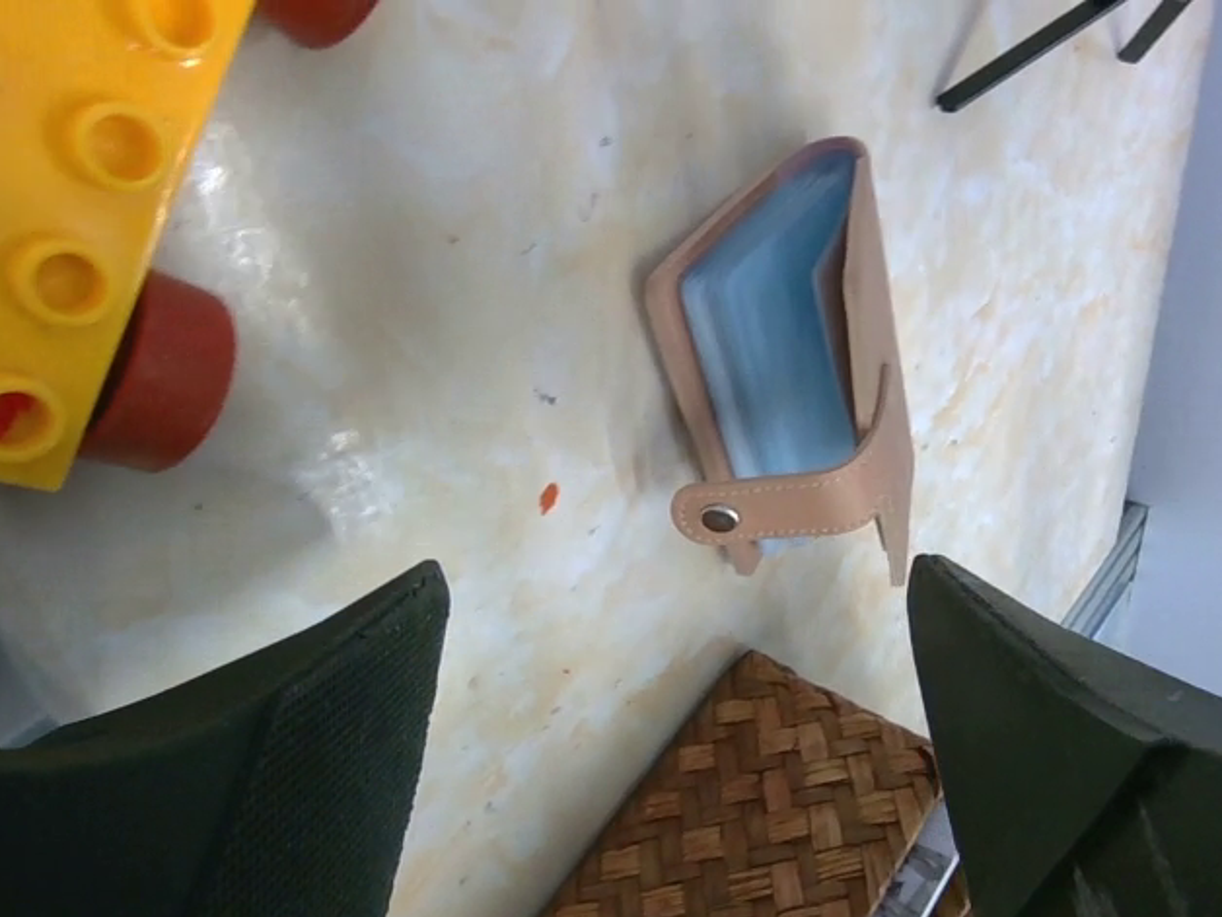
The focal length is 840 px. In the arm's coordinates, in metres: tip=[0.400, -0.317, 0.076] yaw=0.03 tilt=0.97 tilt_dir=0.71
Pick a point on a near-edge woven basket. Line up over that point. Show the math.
Near-edge woven basket: at (752, 845)
Going straight down, the gripper lands at: (492, 501)
Gap right in the image: about 0.051 m
Gap up in the image: about -0.107 m
Image right, in the arm's axes = (cos(yaw), sin(yaw)) = (cos(0.03), sin(0.03)) = (1.000, 0.030)
Image up, in the arm's axes = (-sin(yaw), cos(yaw)) = (-0.030, 1.000)
Move = gap right * image right + gap up * image up = 0.051 * (1.000, 0.030) + (-0.107) * (-0.030, 1.000) = (0.054, -0.105) m
Goal = tip + move = (0.400, -0.317) + (0.054, -0.105) = (0.454, -0.422) m
Length of the move = sqrt(0.054^2 + (-0.105)^2) = 0.118 m
Lined up already (within 0.02 m)? 0.118 >= 0.02, so no
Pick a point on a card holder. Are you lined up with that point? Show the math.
Card holder: at (769, 302)
Going straight down, the gripper lands at: (492, 501)
Gap right in the image: about 0.070 m
Gap up in the image: about 0.038 m
Image right, in the arm's axes = (cos(yaw), sin(yaw)) = (cos(0.03), sin(0.03)) = (1.000, 0.030)
Image up, in the arm's axes = (-sin(yaw), cos(yaw)) = (-0.030, 1.000)
Move = gap right * image right + gap up * image up = 0.070 * (1.000, 0.030) + 0.038 * (-0.030, 1.000) = (0.069, 0.040) m
Goal = tip + move = (0.400, -0.317) + (0.069, 0.040) = (0.469, -0.277) m
Length of the move = sqrt(0.069^2 + 0.040^2) = 0.080 m
Lined up (within 0.02 m)? 0.080 >= 0.02, so no
